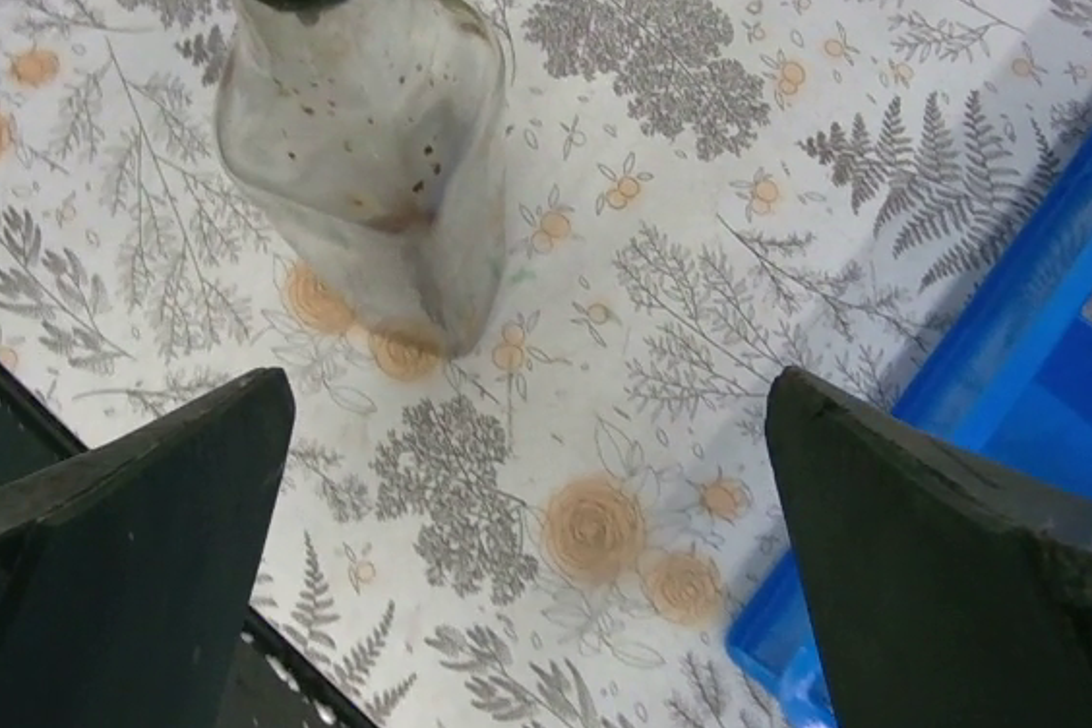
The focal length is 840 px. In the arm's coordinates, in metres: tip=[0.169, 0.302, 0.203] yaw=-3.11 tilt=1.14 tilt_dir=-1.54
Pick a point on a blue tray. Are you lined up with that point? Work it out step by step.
Blue tray: pixel (1001, 370)
Where the gripper would land if lowered straight down: (525, 458)
Gap right in the picture ≈ 0.151 m
Gap up in the picture ≈ 0.021 m
Picture right, in the arm's axes = (cos(yaw), sin(yaw)) = (cos(-3.11), sin(-3.11)) = (-1.000, -0.032)
Picture up, in the arm's axes = (-sin(yaw), cos(yaw)) = (0.032, -1.000)
Move = gap right * picture right + gap up * picture up = 0.151 * (-1.000, -0.032) + 0.021 * (0.032, -1.000) = (-0.150, -0.026) m
New position = tip + move = (0.169, 0.302) + (-0.150, -0.026) = (0.019, 0.276) m
Length of the move = sqrt((-0.150)^2 + (-0.026)^2) = 0.152 m
Lined up (within 0.02 m)? 0.152 >= 0.02, so no
